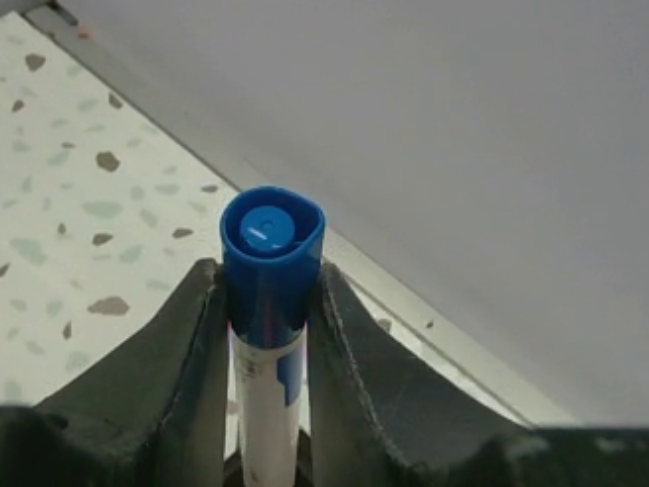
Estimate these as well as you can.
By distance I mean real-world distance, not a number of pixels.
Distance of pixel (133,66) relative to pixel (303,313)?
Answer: Best guess: 506 millimeters.
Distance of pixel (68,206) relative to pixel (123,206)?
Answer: Best guess: 34 millimeters.
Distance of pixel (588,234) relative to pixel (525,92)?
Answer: Best guess: 79 millimeters.
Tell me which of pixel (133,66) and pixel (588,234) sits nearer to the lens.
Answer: Pixel (588,234) is the nearer one.
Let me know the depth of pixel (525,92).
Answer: 376 millimeters or so.
